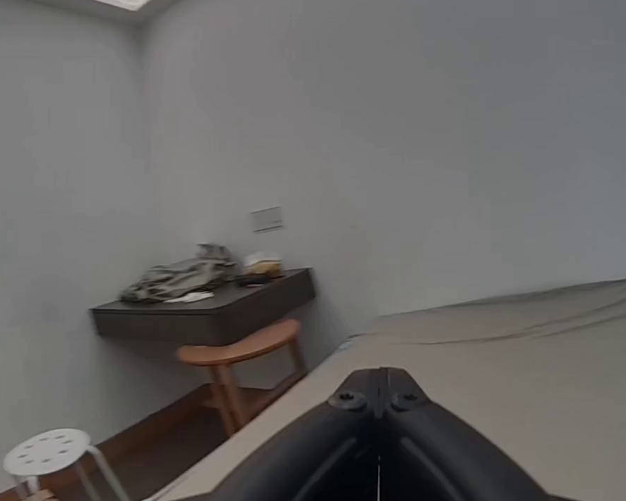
Operator: Guess how far point (514,187) is from the lens.
Robot: 1.29 meters.
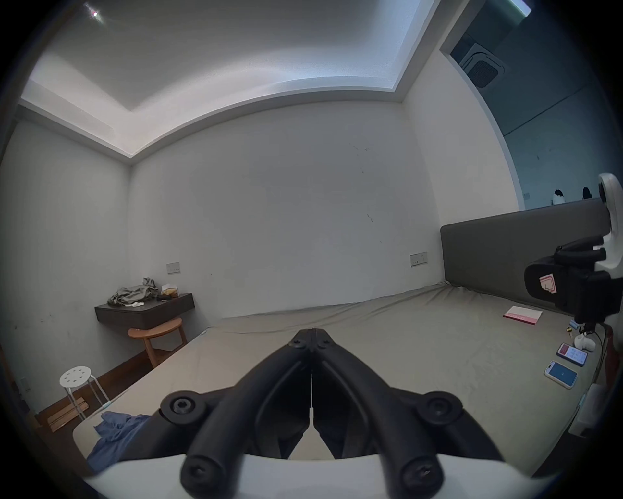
Operator: Guess how far point (241,364) is from the lens.
Robot: 0.71 meters.
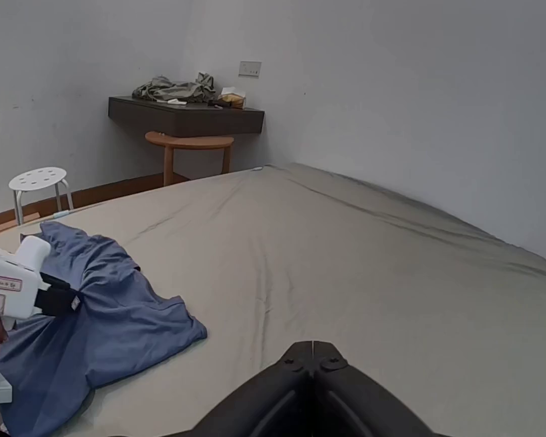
Operator: Guess how far point (402,207) is from the lens.
Robot: 1.13 meters.
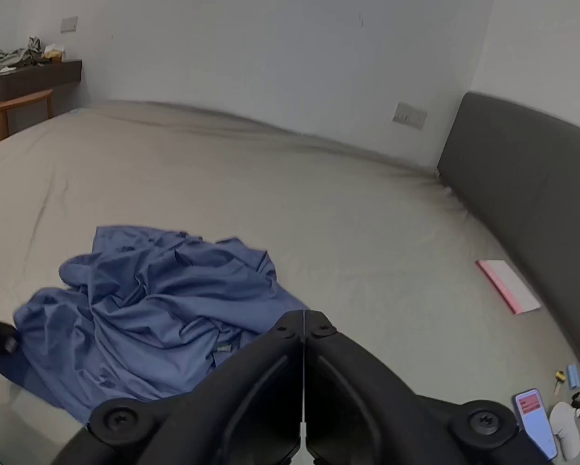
Operator: Guess how far point (167,355) is from the lens.
Robot: 0.28 meters.
